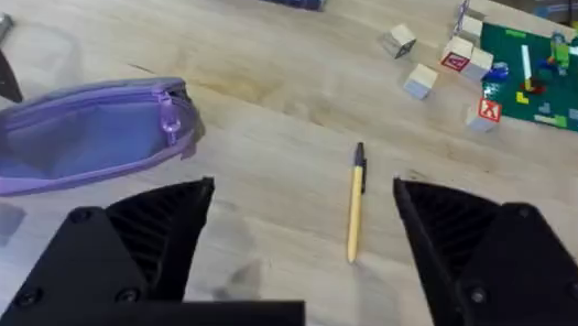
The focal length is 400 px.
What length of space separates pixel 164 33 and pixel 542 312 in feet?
1.716

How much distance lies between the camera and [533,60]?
591 mm

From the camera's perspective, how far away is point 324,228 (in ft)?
1.506

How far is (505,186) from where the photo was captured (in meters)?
0.512

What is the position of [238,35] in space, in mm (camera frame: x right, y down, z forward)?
(-68, -172, 540)

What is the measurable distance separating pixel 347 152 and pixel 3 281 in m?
0.383

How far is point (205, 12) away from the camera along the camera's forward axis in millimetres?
547

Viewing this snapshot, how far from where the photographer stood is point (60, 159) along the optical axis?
389 millimetres

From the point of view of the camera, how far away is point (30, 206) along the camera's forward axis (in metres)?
0.426

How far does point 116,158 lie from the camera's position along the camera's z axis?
16.15 inches

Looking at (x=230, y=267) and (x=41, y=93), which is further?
(x=41, y=93)

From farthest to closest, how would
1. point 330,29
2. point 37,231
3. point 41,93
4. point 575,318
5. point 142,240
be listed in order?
point 330,29, point 41,93, point 37,231, point 142,240, point 575,318

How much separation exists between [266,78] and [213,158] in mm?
130

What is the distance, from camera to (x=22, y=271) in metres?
0.403

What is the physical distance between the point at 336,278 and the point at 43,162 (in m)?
0.316

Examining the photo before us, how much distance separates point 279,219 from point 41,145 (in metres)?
0.244

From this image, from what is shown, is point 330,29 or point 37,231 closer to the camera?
point 37,231

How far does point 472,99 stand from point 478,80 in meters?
0.035

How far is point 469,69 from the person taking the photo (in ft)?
1.828

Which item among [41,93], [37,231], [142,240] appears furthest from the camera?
[41,93]

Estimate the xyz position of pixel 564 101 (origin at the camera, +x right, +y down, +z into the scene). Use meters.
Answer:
(0.399, -0.089, 0.570)

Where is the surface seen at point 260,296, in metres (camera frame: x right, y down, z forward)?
(-0.029, 0.139, 0.424)

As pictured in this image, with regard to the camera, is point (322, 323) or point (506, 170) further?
point (506, 170)
